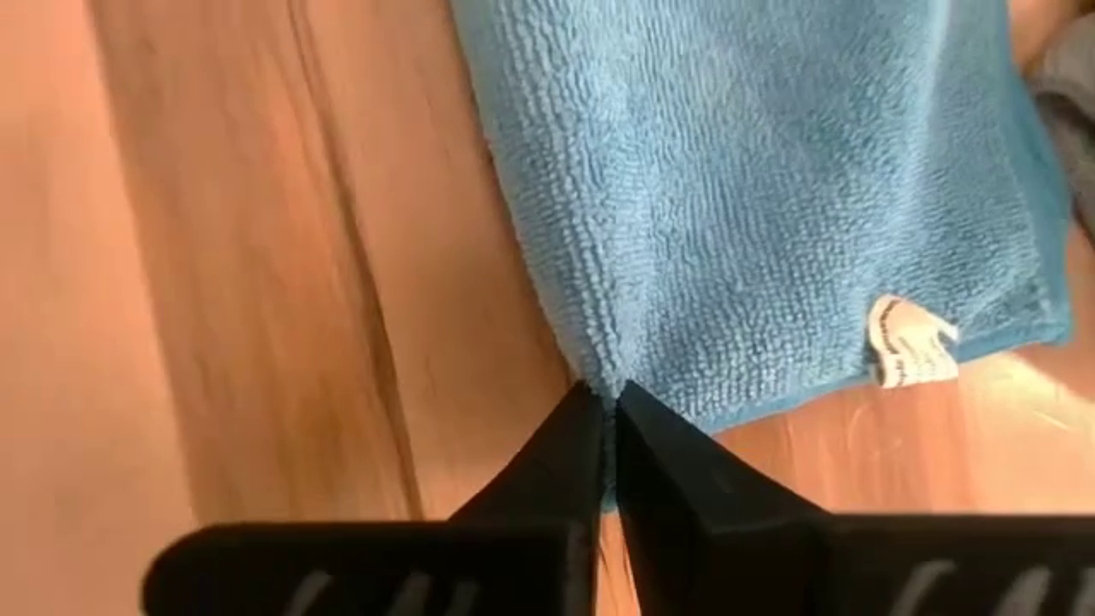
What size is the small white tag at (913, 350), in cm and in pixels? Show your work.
Actual span ≈ 2.0 cm
Edge pixels: (909, 299), (917, 382)
Apparent span = √((917 − 909)² + (382 − 299)²) = 83 px
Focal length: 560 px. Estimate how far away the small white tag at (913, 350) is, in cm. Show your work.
Distance from the camera = focal length × actual span / apparent span = 560 × 2.0 / 83 = 13.5 cm
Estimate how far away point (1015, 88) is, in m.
0.141
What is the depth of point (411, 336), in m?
0.122
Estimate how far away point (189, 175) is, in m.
0.113
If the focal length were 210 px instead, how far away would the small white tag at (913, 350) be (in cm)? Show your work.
Distance from the camera = focal length × actual span / apparent span = 210 × 2.0 / 83 = 5.1 cm
